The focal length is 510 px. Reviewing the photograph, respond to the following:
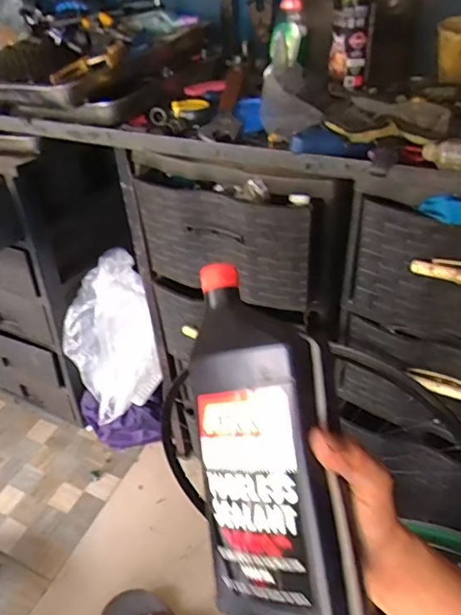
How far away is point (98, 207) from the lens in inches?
46.57

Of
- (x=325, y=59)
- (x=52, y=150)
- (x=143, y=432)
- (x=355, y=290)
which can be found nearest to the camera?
(x=355, y=290)

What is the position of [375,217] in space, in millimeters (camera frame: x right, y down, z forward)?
(192, -119, 673)

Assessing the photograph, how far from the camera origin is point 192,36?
0.890 meters

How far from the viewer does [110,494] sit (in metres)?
1.260

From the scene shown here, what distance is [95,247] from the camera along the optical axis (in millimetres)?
1239

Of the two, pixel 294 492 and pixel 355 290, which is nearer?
pixel 294 492

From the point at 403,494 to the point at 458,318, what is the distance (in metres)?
0.382

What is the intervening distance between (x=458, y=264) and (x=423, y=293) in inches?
2.92

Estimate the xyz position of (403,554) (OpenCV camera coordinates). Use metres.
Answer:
(0.122, 0.175, 0.367)

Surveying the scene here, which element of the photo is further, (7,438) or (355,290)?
(7,438)

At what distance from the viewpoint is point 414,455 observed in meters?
0.864

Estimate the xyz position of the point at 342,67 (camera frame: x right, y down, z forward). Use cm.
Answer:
(17.7, -38.0, 79.7)

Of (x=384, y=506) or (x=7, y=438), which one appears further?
(x=7, y=438)

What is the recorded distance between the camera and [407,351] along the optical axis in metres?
0.776

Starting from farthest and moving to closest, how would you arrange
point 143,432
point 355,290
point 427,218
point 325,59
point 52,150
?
point 143,432, point 52,150, point 325,59, point 355,290, point 427,218

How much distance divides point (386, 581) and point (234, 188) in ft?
1.733

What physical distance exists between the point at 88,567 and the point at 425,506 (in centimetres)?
73.5

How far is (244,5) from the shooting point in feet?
3.114

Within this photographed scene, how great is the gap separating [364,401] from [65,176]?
0.799 m

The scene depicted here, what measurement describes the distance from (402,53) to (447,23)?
8.3 cm

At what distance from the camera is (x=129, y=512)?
1.223m

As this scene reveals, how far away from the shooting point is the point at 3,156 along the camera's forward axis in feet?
3.295
